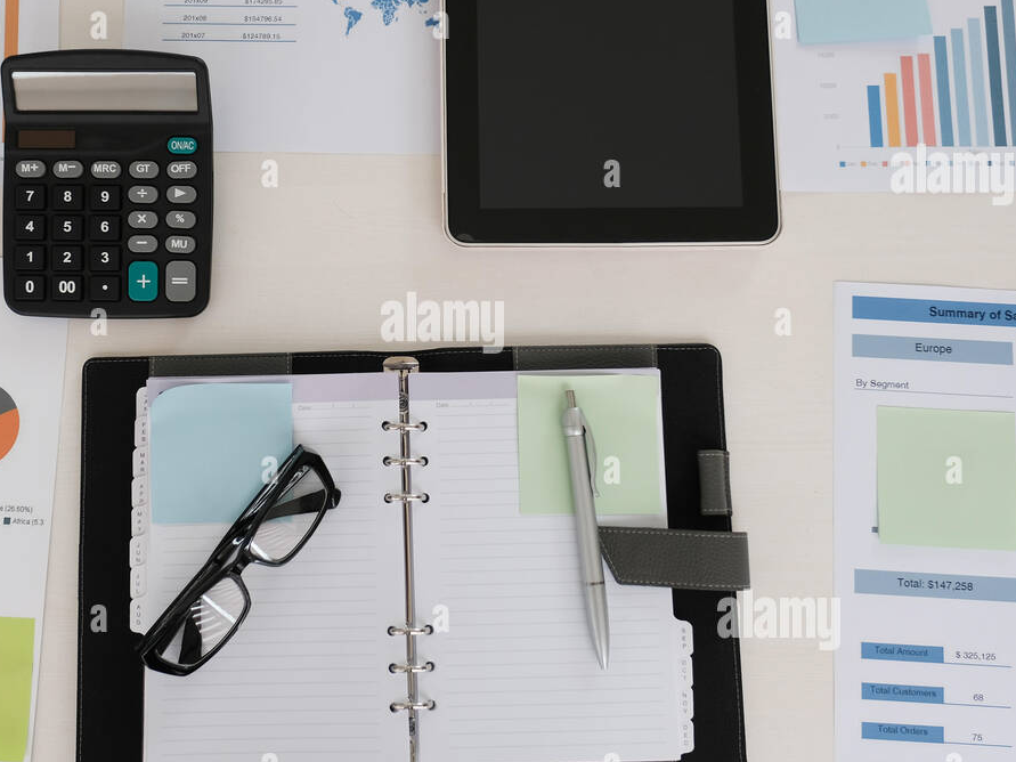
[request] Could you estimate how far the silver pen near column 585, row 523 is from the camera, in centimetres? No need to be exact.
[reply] 61cm
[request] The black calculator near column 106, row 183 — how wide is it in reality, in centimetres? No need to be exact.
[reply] 11cm
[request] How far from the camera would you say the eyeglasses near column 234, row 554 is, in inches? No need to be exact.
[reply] 24in
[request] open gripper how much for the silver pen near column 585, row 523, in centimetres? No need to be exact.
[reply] 1cm
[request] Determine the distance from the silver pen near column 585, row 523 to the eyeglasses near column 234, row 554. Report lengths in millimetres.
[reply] 182mm
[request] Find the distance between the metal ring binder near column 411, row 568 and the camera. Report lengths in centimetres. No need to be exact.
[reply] 62cm
